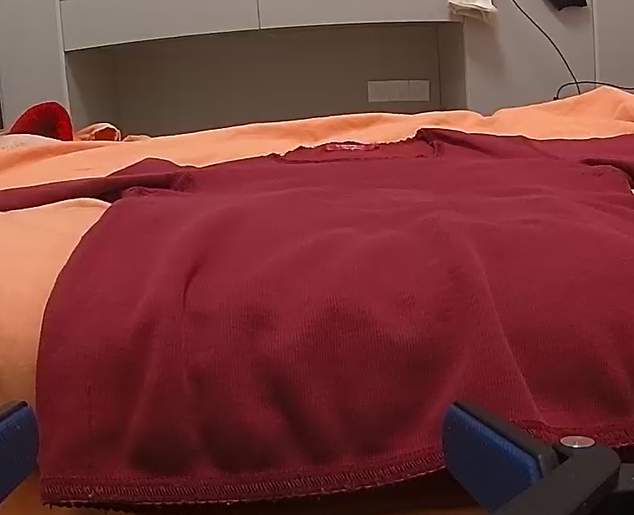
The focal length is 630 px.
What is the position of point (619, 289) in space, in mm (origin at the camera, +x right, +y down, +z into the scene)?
(132, 14, 249)

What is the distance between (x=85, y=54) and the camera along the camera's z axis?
7.057 feet

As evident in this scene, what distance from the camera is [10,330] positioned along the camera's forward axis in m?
0.248

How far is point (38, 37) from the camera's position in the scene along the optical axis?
1.962m

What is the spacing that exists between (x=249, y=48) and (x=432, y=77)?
76.7 cm

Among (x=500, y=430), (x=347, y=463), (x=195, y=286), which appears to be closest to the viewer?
(x=500, y=430)

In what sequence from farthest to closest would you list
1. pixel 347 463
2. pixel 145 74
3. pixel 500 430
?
pixel 145 74 → pixel 347 463 → pixel 500 430

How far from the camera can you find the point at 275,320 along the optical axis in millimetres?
241

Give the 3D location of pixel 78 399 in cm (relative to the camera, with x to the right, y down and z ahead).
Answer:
(-9.3, 5.7, 22.9)

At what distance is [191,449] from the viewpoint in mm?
224

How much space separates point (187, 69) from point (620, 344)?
2.482 m

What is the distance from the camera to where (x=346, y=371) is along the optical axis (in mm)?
231

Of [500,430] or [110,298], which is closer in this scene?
[500,430]

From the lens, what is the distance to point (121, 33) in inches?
78.11

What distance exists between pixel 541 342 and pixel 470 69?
6.306 ft

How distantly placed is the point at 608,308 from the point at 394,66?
238.6 cm

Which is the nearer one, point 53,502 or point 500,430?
point 500,430

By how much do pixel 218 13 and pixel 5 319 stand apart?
191.0cm

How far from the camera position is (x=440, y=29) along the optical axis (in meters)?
2.383

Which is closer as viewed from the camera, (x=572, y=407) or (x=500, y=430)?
(x=500, y=430)

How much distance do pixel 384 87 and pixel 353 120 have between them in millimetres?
1738

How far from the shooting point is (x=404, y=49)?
2458 millimetres

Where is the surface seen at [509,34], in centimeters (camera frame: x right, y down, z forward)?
(66.2, -74.3, 194.4)
